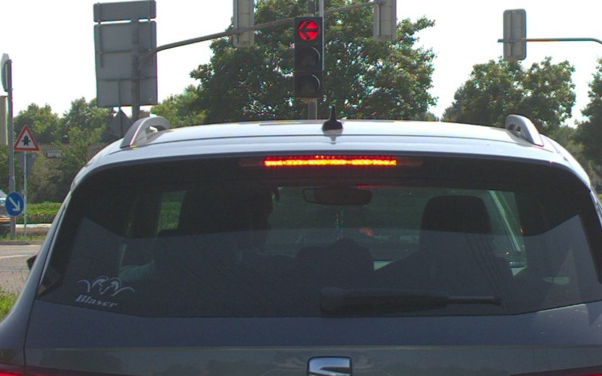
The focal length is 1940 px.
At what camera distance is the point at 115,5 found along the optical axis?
53197 mm

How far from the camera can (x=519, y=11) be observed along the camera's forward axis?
168 ft

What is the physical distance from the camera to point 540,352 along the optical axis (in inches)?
159

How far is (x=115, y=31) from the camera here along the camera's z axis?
53171mm

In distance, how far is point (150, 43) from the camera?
52277mm

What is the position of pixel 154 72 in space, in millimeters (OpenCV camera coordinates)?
(-3930, -3076, 52152)

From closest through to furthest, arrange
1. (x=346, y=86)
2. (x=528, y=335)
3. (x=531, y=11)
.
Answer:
(x=528, y=335) → (x=531, y=11) → (x=346, y=86)

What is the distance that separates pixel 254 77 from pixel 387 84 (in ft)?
15.8

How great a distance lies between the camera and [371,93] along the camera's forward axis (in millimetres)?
70159

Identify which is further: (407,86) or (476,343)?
(407,86)

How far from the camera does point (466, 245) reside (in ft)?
13.2

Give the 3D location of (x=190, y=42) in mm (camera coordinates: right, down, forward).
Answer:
(-2934, -3863, 51673)

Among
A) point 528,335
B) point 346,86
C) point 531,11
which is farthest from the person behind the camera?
point 346,86

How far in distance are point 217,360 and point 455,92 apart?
66415 mm

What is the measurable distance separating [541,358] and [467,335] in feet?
0.54

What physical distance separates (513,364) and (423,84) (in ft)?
210

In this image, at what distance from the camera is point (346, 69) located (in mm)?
70130

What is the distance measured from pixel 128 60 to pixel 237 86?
51.9 ft

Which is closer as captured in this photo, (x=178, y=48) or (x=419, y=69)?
(x=178, y=48)

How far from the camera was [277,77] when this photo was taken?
6715 cm

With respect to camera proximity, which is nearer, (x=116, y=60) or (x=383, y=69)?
(x=116, y=60)

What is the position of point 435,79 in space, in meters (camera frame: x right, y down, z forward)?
(4.76, -3.83, 68.48)

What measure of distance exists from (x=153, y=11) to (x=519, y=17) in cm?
990
